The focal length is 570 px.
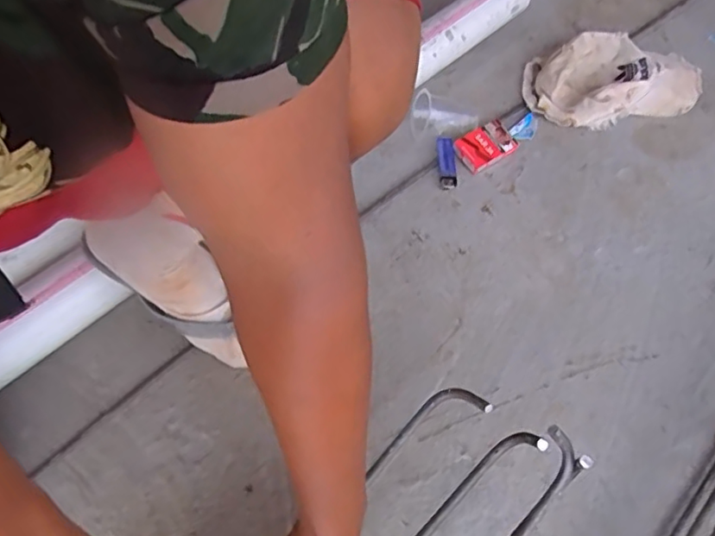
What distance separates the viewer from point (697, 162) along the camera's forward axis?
0.815 metres

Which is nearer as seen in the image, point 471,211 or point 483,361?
point 483,361

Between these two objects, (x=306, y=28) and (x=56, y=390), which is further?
(x=56, y=390)

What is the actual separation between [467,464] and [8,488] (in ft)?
1.331

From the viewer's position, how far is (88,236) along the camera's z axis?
64.5 centimetres

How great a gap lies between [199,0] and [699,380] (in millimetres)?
657

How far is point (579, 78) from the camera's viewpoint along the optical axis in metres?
0.931

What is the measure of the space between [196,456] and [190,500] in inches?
1.70

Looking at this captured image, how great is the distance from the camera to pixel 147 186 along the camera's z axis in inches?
17.60

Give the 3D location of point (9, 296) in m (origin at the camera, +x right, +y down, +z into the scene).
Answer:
(-0.206, 0.017, 0.364)

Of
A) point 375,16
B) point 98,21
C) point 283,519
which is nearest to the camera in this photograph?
point 98,21

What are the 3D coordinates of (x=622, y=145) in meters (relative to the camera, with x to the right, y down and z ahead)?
(0.412, -0.190, 0.842)

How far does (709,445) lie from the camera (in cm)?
58.6

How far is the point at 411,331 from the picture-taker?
27.45 inches

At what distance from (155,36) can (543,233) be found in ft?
2.043

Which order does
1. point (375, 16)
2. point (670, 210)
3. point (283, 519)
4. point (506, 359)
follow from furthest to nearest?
point (670, 210), point (506, 359), point (283, 519), point (375, 16)

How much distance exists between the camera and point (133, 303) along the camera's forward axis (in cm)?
71.9

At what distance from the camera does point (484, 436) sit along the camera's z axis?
60.8 centimetres

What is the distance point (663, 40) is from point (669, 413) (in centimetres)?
75.7

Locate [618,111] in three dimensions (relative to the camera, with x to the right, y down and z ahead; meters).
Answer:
(0.422, -0.252, 0.873)

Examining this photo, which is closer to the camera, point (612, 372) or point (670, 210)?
point (612, 372)

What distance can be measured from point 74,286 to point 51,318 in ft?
0.144

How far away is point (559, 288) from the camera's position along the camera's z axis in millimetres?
699
